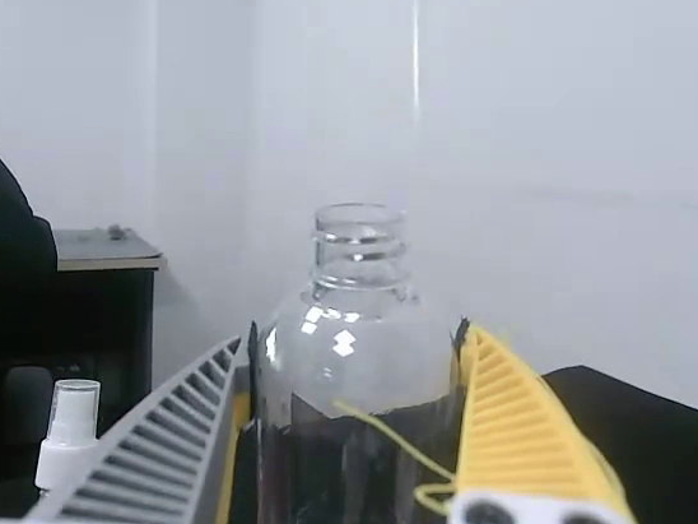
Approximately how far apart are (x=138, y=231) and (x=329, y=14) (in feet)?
3.016

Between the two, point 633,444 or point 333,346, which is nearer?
point 333,346

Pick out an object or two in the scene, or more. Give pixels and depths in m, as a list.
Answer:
- bottle [356,366]: 0.113 m

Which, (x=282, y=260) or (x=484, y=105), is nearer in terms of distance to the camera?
(x=484, y=105)

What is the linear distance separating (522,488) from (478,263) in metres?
0.816

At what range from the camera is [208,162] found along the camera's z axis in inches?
65.53

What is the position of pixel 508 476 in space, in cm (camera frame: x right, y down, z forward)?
(2.4, 3.2, 9.0)

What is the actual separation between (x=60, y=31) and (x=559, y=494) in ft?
6.165

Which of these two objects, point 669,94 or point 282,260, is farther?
point 282,260

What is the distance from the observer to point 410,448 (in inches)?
4.45

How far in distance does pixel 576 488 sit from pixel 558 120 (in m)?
0.735

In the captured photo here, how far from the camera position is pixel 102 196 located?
66.91 inches

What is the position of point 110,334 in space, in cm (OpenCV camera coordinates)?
(-69.5, 21.1, 167.7)

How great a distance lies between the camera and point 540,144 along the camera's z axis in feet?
2.530

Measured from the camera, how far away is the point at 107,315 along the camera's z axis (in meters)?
1.664

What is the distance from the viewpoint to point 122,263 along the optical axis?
1.586 metres

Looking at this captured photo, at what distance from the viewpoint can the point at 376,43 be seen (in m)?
1.070

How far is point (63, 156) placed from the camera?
5.430 feet
